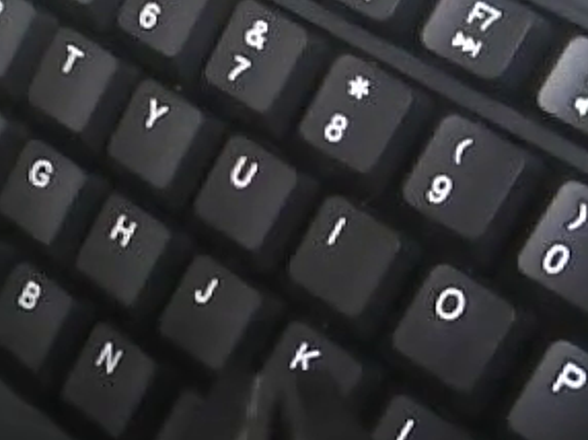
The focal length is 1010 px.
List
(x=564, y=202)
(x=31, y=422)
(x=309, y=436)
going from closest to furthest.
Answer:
(x=309, y=436), (x=564, y=202), (x=31, y=422)

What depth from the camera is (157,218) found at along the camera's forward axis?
0.165 metres

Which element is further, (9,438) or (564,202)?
(9,438)

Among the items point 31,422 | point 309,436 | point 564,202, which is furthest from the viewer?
point 31,422

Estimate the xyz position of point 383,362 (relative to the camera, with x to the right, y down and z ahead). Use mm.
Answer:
(13, 21, 151)

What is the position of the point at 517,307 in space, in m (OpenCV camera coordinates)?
(0.031, 0.012, 0.144)

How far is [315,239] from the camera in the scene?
0.506ft

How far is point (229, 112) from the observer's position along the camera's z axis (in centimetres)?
16.4

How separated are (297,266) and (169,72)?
4.0 cm

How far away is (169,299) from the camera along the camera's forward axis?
0.164 meters

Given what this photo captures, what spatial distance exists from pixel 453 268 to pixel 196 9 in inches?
2.33

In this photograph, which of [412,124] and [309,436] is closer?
[309,436]

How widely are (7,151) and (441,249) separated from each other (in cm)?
7.8

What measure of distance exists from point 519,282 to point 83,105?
0.078 m

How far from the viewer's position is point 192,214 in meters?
0.163

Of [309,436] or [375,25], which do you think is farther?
[375,25]

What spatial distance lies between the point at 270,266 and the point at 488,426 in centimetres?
4.0

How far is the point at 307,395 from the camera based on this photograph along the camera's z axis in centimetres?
10.7

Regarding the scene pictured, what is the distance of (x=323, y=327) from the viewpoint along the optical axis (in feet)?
0.509

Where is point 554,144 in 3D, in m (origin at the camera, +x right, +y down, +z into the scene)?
(0.037, -0.011, 0.146)

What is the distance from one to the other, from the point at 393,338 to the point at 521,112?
0.123 ft

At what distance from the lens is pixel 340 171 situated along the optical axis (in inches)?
6.09

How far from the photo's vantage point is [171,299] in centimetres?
16.3
